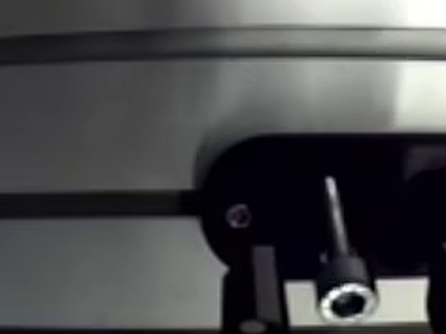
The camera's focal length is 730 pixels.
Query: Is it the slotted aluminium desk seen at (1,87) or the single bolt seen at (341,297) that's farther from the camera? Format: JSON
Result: {"answer": "slotted aluminium desk"}
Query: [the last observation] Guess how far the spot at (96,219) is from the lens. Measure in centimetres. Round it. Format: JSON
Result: {"answer_cm": 23}
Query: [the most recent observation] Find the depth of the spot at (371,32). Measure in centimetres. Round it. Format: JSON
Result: {"answer_cm": 21}
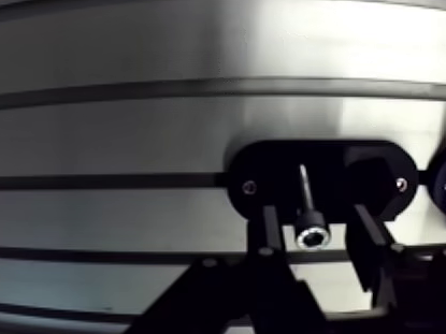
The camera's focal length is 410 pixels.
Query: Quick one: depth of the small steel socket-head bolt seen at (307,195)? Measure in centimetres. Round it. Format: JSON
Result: {"answer_cm": 19}
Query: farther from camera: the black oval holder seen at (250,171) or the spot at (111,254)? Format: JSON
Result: {"answer": "spot at (111,254)"}
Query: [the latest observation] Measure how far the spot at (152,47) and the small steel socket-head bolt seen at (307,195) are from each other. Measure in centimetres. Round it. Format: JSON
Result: {"answer_cm": 10}
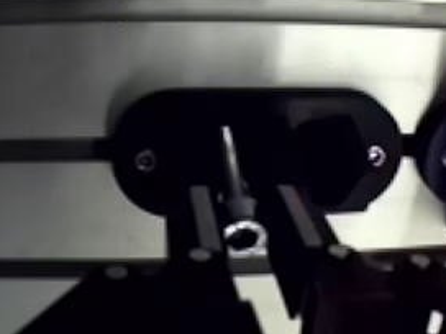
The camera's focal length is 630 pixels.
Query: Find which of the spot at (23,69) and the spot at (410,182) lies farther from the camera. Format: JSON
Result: {"answer": "spot at (410,182)"}
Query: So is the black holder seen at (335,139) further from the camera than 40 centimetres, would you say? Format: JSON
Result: {"answer": false}
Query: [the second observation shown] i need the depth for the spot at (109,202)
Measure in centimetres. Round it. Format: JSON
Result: {"answer_cm": 23}
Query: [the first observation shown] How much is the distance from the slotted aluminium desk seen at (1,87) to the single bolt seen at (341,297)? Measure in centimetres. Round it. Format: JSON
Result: {"answer_cm": 12}
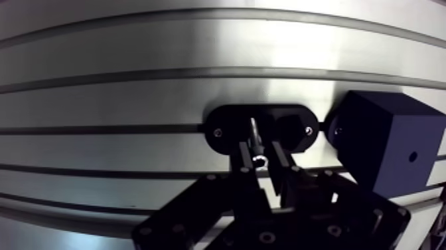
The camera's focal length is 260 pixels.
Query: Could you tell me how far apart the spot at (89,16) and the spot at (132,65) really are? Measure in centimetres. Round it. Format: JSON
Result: {"answer_cm": 6}
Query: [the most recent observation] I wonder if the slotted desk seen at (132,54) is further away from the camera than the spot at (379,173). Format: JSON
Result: {"answer": true}
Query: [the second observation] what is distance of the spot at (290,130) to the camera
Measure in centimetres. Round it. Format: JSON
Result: {"answer_cm": 21}
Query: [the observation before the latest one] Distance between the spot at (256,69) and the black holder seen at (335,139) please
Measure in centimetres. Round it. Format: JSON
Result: {"answer_cm": 4}
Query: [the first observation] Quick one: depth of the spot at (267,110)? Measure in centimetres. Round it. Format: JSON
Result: {"answer_cm": 22}
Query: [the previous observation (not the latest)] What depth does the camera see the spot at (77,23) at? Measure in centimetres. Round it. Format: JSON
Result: {"answer_cm": 20}
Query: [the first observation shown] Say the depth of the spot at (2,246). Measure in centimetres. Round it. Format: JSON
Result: {"answer_cm": 23}
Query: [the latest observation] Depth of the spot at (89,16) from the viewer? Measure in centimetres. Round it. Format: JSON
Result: {"answer_cm": 19}
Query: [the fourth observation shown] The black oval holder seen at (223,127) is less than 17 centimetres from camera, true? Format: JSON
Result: {"answer": false}
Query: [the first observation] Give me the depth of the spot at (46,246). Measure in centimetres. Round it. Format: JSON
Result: {"answer_cm": 23}
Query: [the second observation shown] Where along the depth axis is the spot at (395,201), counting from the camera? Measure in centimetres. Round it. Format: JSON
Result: {"answer_cm": 21}
